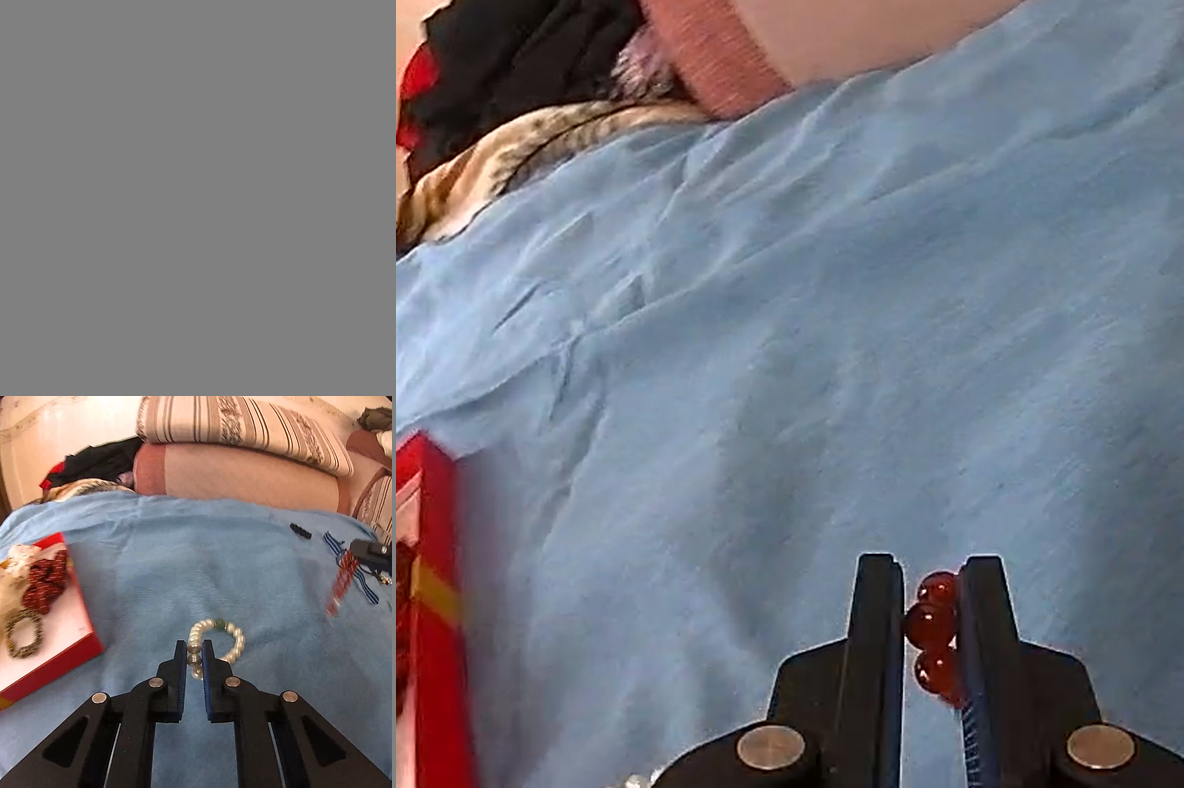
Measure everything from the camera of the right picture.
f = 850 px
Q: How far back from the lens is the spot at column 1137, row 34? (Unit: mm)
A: 353mm, roughly.
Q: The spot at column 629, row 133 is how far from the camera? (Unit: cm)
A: Its depth is about 62cm.
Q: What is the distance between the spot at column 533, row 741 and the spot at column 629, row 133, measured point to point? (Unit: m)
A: I'd say 0.46m.
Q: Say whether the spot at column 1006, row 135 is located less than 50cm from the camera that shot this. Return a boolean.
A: true
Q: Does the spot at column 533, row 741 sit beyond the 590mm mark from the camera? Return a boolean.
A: false
